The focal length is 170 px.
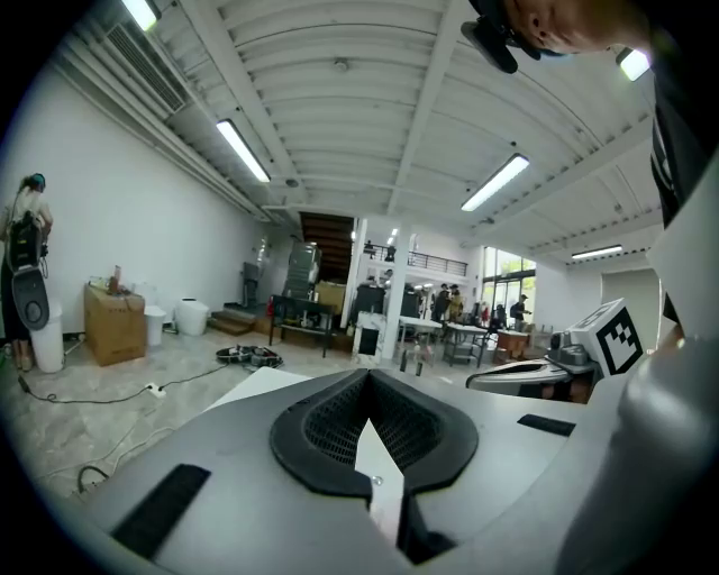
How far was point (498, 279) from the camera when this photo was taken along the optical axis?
20.082ft

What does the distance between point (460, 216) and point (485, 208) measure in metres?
0.56

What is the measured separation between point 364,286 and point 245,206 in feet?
10.24

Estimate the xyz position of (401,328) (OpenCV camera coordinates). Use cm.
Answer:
(71.6, 81.1, 332.7)

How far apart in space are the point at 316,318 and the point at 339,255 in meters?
1.95

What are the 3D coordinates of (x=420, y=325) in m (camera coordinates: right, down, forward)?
(0.991, 0.671, 2.967)

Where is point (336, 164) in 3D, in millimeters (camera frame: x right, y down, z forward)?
(-439, -1851, 2204)

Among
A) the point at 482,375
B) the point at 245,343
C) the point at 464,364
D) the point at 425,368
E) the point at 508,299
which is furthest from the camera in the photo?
the point at 508,299

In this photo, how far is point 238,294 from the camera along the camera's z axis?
12.231ft

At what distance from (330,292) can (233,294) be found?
254.6 cm

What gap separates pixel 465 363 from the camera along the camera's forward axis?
319.1cm

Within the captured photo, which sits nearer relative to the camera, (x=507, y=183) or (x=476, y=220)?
(x=507, y=183)

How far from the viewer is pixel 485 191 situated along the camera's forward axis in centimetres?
169.9

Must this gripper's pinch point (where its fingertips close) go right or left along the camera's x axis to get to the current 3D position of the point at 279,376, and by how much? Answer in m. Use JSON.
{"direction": "left", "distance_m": 0.495}

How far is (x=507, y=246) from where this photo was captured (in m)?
3.35

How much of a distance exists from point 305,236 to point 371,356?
335.3 centimetres

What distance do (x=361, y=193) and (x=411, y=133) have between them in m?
1.71

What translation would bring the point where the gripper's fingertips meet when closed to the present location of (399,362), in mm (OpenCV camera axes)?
(596, 1287, 2796)

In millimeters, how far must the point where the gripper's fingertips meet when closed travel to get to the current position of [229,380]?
2090

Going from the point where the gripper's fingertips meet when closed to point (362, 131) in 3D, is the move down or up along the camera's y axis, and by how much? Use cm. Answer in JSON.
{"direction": "up", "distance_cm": 187.5}

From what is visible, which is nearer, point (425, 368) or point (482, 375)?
point (482, 375)

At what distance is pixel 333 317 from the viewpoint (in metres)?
3.24

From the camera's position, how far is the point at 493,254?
623.0cm

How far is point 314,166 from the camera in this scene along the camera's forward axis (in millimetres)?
2279

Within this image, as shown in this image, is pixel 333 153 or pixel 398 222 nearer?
pixel 333 153

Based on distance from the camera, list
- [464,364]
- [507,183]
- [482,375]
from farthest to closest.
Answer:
[464,364]
[507,183]
[482,375]

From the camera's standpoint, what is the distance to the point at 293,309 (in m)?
3.23
